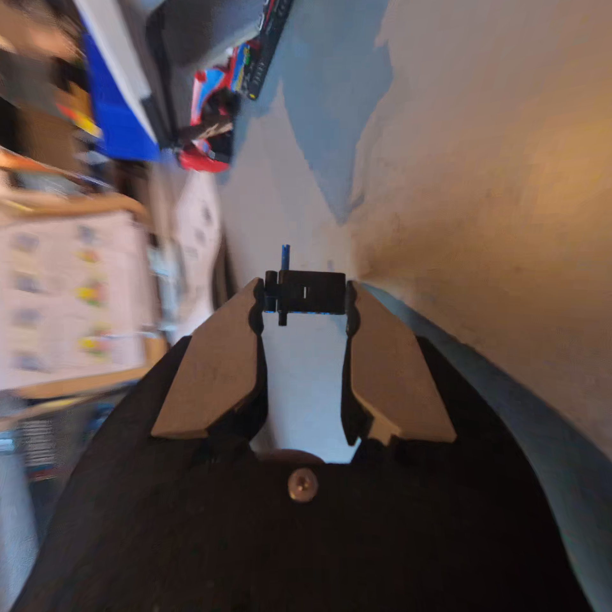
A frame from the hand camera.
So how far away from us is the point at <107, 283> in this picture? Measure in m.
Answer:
roughly 0.451 meters
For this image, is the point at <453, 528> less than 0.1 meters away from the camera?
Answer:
yes
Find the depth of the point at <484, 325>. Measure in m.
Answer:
roughly 0.103 meters
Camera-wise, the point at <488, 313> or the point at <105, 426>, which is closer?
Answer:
the point at <105, 426>
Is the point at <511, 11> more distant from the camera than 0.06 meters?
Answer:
yes
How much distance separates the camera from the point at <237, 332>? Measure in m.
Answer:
roughly 0.093 meters
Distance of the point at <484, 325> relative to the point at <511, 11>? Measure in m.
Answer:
roughly 0.111 meters
